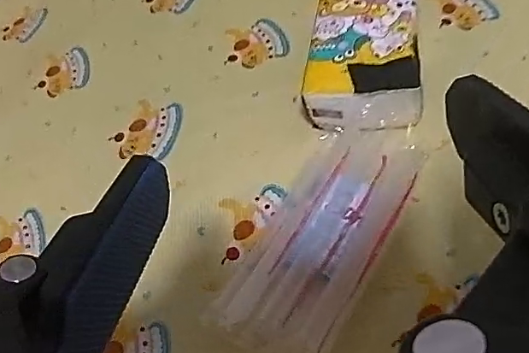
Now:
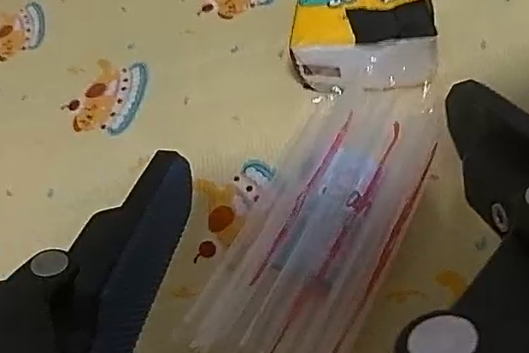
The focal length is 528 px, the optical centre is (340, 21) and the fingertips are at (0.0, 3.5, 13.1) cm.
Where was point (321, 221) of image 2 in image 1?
[323, 230]
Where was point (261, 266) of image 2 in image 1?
[275, 263]
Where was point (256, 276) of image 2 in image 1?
[271, 271]
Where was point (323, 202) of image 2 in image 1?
[325, 215]
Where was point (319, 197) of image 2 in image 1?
[321, 212]
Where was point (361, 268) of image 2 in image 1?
[353, 266]
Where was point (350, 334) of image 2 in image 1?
[343, 315]
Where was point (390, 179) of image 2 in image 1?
[379, 199]
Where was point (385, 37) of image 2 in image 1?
[378, 87]
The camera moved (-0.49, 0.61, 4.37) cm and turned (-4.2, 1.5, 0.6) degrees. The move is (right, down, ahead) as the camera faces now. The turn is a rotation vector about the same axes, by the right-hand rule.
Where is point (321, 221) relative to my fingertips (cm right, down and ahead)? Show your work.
Same point in image 1: (323, 230)
Lens distortion: too large to triangulate
Estimated depth ≈ 13.4 cm
Right of the camera ≈ -0.5 cm
Down from the camera ≈ 5.3 cm
From the fingertips = (right, down, depth) − fingertips = (-0.5, 5.3, 13.4) − (0.0, 3.5, 13.1) = (-0.5, 1.8, 0.3) cm
Would the fingertips close on that exact spot? no
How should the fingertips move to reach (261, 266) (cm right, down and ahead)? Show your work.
Same point in image 1: (275, 263)
Lens distortion: too large to triangulate
Estimated depth ≈ 12.4 cm
Right of the camera ≈ -2.0 cm
Down from the camera ≈ 6.3 cm
From the fingertips = (right, down, depth) − fingertips = (-2.0, 6.3, 12.4) − (0.0, 3.5, 13.1) = (-2.0, 2.8, -0.7) cm
Would the fingertips close on that exact spot? no
